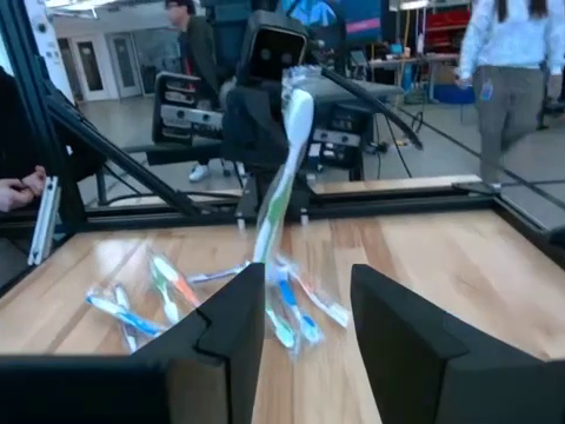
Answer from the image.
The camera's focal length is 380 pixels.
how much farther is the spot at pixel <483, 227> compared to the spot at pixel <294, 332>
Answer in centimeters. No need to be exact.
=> by 18 cm
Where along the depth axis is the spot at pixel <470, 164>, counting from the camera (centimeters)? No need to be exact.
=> 333 cm, roughly.
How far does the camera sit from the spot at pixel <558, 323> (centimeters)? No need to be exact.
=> 38 cm.
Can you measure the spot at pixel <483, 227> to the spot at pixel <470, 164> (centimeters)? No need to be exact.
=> Roughly 307 cm in a straight line.
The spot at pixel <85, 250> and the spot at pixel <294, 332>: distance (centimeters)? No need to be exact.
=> Roughly 40 cm.
